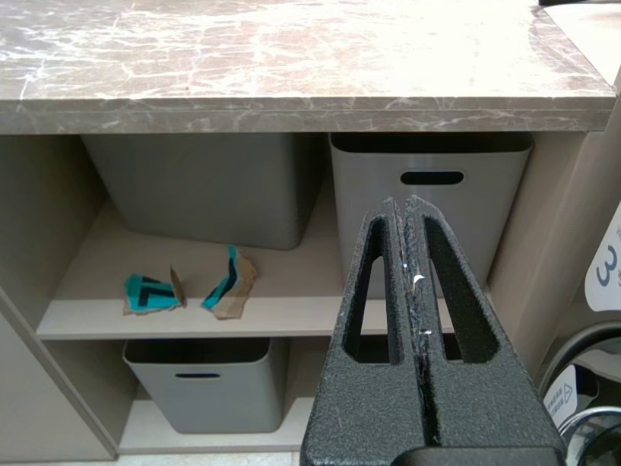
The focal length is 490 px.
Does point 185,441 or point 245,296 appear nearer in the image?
point 245,296

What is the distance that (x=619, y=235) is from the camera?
40.1cm

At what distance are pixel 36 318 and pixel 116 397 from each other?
33.6 centimetres

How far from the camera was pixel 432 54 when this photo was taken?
0.50 metres

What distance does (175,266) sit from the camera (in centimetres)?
88.8

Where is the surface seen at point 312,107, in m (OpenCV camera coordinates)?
(0.003, -0.114, 0.448)

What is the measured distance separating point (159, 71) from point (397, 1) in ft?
1.06

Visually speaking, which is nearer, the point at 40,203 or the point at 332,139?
the point at 332,139

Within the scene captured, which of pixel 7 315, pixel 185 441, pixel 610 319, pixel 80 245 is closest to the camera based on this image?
pixel 610 319

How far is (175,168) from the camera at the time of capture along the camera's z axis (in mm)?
792

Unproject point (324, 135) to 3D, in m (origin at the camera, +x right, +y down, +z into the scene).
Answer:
(0.030, -0.193, 0.977)

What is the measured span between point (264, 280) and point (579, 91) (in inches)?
22.58

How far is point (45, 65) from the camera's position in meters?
0.50

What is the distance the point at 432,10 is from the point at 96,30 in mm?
391

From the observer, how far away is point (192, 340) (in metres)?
1.01

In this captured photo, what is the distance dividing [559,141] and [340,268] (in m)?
0.44

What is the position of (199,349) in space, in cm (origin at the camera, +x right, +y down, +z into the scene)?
(-21.7, 23.0, 100.0)

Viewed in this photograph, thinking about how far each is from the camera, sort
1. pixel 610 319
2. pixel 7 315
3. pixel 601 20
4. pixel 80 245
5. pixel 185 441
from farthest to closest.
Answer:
1. pixel 185 441
2. pixel 80 245
3. pixel 7 315
4. pixel 601 20
5. pixel 610 319

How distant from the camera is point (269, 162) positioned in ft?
2.44

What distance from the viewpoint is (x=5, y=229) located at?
2.408 feet

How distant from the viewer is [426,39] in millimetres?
527

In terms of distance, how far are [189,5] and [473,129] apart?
39.4 centimetres

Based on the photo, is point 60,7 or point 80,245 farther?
point 80,245
